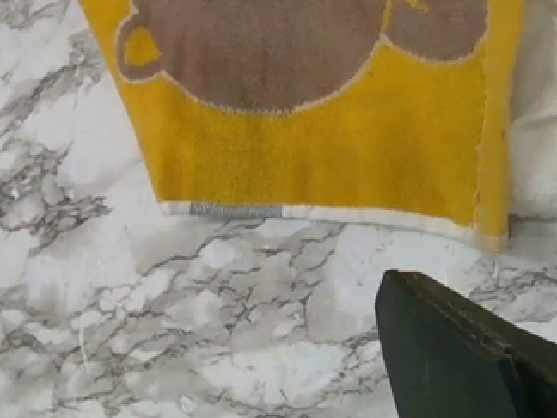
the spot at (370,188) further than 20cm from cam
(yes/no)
Yes
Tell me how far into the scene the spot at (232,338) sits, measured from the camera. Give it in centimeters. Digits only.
34.0
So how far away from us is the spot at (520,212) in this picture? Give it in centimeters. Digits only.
26.7
